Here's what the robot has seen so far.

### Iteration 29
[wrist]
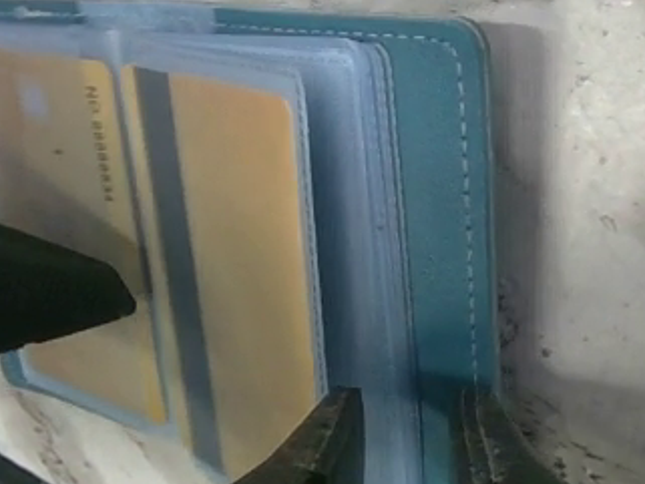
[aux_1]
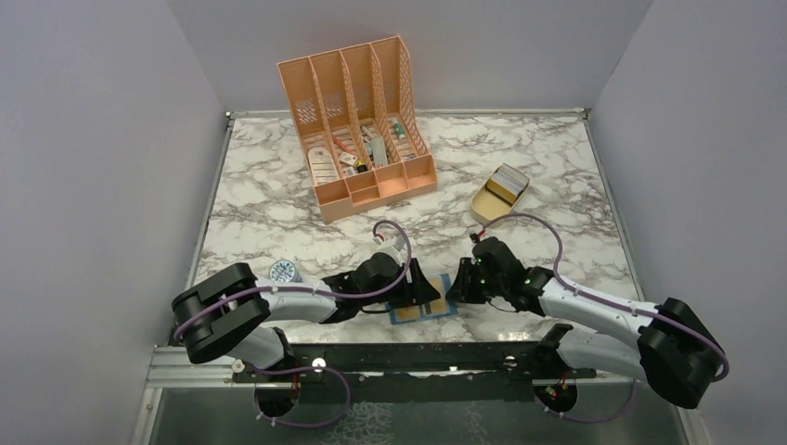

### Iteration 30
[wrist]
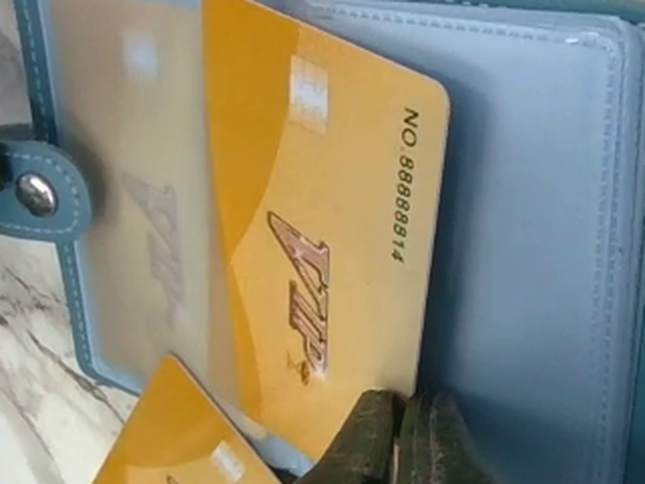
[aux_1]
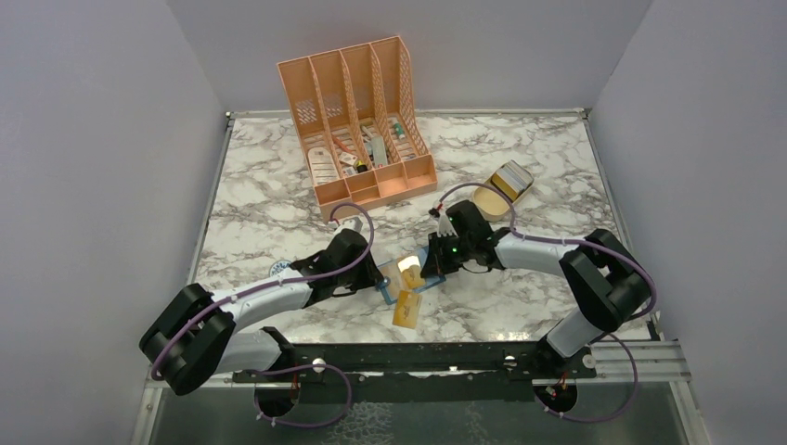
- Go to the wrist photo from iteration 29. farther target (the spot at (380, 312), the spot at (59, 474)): The spot at (59, 474).
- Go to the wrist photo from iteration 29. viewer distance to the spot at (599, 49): 128 millimetres.
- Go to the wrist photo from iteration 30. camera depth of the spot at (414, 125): 124 millimetres.
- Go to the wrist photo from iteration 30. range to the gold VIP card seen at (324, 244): 145 millimetres.
